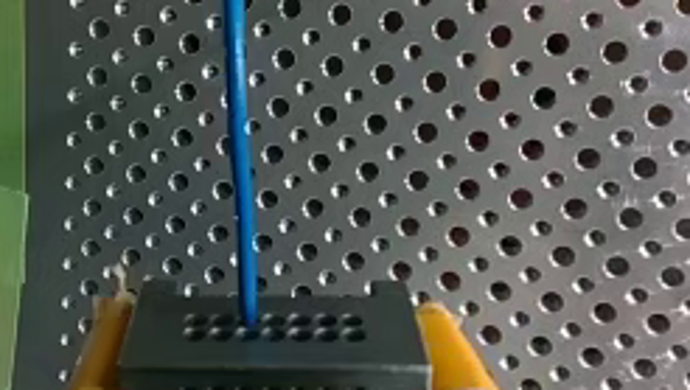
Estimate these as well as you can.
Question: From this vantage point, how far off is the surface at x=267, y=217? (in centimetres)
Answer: Its depth is about 35.8 centimetres.

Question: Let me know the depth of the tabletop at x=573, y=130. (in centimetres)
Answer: I'd say 32.8 centimetres.

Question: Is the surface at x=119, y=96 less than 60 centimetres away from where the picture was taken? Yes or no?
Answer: yes

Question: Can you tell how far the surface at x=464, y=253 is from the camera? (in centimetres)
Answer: Somewhere near 34.8 centimetres.

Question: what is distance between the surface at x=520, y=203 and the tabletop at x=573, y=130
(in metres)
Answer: The distance is about 0.035 metres.

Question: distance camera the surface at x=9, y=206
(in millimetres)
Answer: I'd estimate 378 millimetres.

